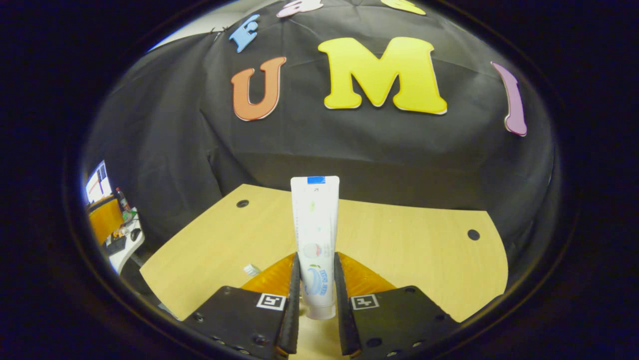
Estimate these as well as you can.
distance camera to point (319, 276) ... 115 millimetres
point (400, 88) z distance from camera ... 331 millimetres
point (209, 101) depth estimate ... 605 millimetres
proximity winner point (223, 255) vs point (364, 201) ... Point (223, 255)
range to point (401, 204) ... 491 millimetres
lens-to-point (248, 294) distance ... 62 millimetres
